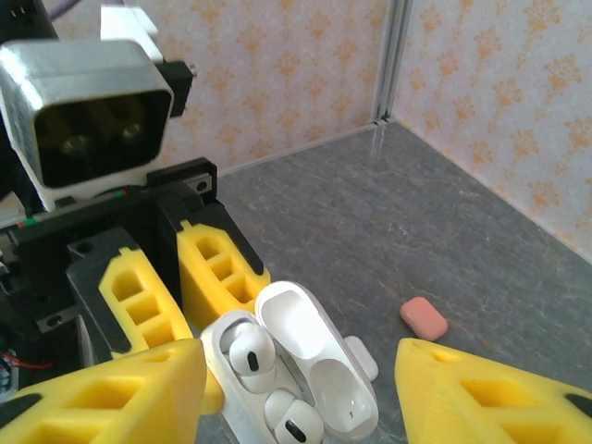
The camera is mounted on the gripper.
Measured in 3D, the distance from the spot at (446, 142) to the spot at (96, 117) is 791 millimeters.
The spot at (446, 142) lies at roughly 786 millimeters from the camera.
In this image, the depth of the spot at (473, 137) is roughly 720 millimeters.
The spot at (96, 117) sits 106 millimeters from the camera.
As far as I can tell, the spot at (449, 300) is 521 millimeters from the camera.
As for the spot at (531, 190) and the spot at (217, 150), the farther away is the spot at (217, 150).
From where the picture was taken, the spot at (43, 310) is about 156 millimeters away.
